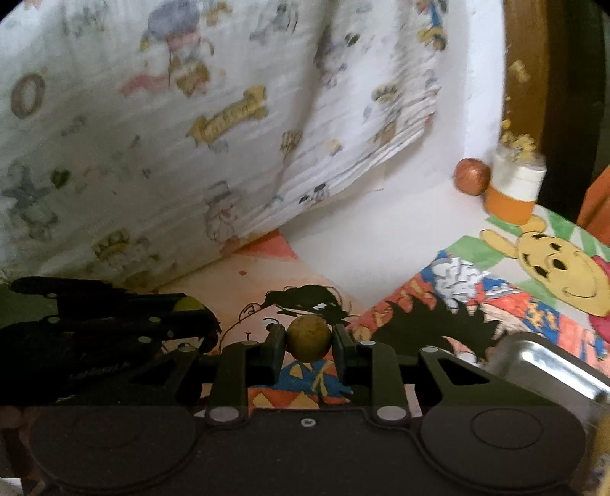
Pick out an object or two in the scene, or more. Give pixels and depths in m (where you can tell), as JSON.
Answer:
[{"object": "orange-and-white jar", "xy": [513, 191], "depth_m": 0.309}, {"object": "red apple", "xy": [472, 176], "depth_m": 0.387}, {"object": "metal tray", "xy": [549, 363]}, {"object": "printed white cloth", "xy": [210, 134], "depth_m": 0.201}, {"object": "small brown round fruit", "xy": [309, 338], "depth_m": 0.125}, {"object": "green fruit", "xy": [189, 304], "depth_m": 0.203}]

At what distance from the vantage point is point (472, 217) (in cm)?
36.0

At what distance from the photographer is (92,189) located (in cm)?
16.9

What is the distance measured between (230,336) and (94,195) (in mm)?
165

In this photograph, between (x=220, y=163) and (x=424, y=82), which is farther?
(x=424, y=82)

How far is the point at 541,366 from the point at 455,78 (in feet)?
1.401

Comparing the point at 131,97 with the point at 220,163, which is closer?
the point at 131,97

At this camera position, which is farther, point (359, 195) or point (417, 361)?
point (359, 195)

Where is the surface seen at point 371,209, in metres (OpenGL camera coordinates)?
(0.086, 0.073, -0.377)

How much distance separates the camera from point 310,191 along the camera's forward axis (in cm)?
29.2

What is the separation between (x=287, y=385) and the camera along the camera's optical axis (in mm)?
193

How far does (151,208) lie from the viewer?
20.6 cm

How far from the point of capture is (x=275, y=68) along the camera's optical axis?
19.5cm

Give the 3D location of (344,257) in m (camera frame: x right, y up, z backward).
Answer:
(0.039, 0.006, -0.308)

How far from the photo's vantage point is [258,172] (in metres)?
0.243

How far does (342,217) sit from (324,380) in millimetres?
223

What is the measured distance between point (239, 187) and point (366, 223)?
0.177 meters

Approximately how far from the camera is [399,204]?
389 millimetres
